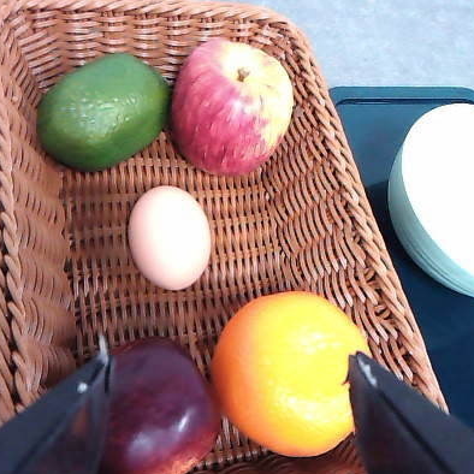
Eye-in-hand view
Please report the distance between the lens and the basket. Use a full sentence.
From the lens, the basket is about 26.0 centimeters away.

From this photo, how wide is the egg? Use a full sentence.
The egg is approximately 4.3 centimeters in width.

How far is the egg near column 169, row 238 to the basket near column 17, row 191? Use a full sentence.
The Euclidean distance from the egg to the basket measures 7.5 centimeters.

